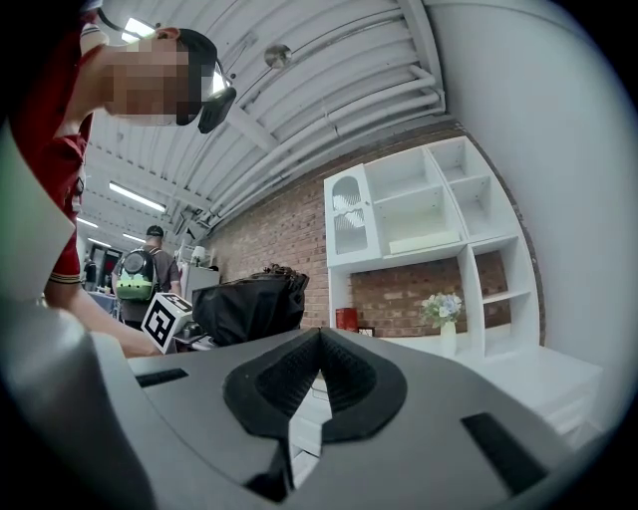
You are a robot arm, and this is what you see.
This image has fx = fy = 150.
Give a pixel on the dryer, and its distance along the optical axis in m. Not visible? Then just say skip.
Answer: skip
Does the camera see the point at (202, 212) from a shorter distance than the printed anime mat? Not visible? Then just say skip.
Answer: skip
Give a pixel on the flower vase, and its distance along the optical axis in m. Not visible? Then just say skip.
Answer: (442, 314), 0.51 m
